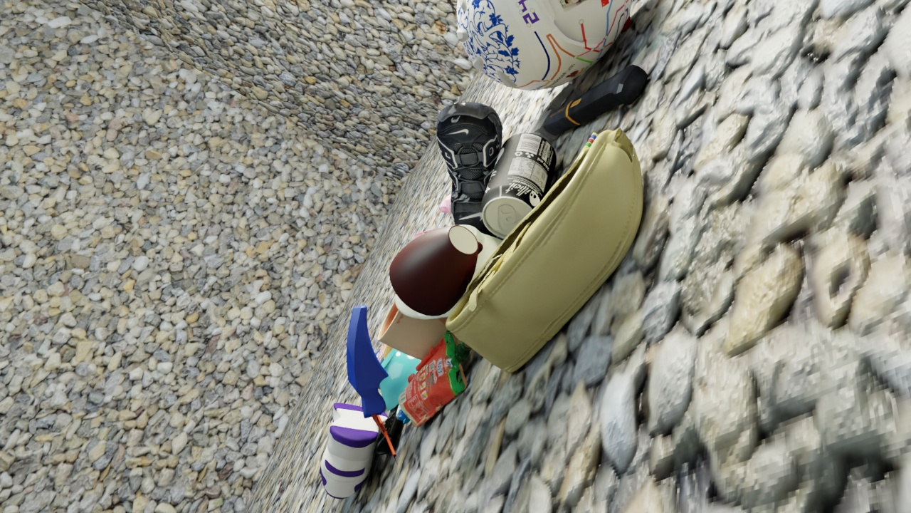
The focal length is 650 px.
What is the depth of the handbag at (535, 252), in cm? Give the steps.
Edges: (638, 159), (475, 352)
True span ~ 24.8 cm
Span in pixels = sqrt((638 - 475)**2 + (352 - 159)**2) = 253 px
Depth = focal length * true span / span in pixels = 650 * 24.8 / 253 = 63.7 cm
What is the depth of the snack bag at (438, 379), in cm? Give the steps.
Edges: (468, 346), (406, 417)
True span ~ 11.9 cm
Span in pixels = sqrt((468 - 406)**2 + (417 - 346)**2) = 94 px
Depth = focal length * true span / span in pixels = 650 * 11.9 / 94 = 82.3 cm
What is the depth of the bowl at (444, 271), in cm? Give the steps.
Edges: (468, 225), (406, 312)
True span ~ 13.6 cm
Span in pixels = sqrt((468 - 406)**2 + (312 - 225)**2) = 107 px
Depth = focal length * true span / span in pixels = 650 * 13.6 / 107 = 82.6 cm
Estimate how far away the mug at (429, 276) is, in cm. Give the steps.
Edges: (468, 229), (405, 304)
True span ~ 10.9 cm
Span in pixels = sqrt((468 - 405)**2 + (304 - 229)**2) = 98 px
Depth = focal length * true span / span in pixels = 650 * 10.9 / 98 = 72.3 cm
